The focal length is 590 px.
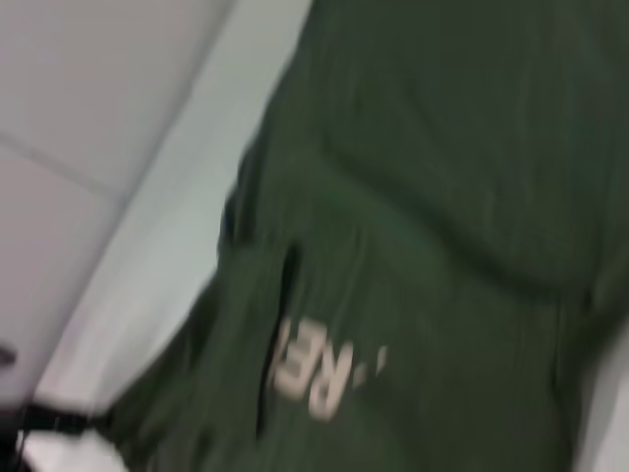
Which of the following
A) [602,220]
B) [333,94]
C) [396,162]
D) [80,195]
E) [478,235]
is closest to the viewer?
[602,220]

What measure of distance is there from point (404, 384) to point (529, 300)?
0.301 ft

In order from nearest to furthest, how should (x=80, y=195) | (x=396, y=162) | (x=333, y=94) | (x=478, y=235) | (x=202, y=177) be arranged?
1. (x=478, y=235)
2. (x=396, y=162)
3. (x=333, y=94)
4. (x=202, y=177)
5. (x=80, y=195)

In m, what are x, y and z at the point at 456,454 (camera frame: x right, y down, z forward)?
(0.073, 0.116, 0.322)

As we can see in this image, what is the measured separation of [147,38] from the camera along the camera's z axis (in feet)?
3.199

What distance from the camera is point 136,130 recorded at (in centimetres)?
97.0

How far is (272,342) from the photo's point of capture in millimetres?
488

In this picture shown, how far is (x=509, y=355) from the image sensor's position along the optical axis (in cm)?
32.0

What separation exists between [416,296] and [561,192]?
11.1 cm

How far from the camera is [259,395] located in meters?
0.467

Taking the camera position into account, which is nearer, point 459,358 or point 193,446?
point 459,358

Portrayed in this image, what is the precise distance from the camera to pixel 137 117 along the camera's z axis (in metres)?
0.970

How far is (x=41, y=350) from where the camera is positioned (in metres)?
0.900

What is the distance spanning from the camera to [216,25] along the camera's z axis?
104.9cm

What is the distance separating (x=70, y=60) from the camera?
0.903 m

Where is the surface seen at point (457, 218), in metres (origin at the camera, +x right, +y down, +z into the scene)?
(0.093, -0.013, 0.403)

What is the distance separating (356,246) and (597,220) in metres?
0.188

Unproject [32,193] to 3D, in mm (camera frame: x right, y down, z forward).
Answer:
(-421, -66, 882)

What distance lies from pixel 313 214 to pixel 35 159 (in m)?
0.543

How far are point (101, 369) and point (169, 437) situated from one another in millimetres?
241

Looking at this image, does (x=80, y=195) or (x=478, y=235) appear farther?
(x=80, y=195)

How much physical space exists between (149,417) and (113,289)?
31.8 cm

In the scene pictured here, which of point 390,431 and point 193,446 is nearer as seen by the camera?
point 390,431
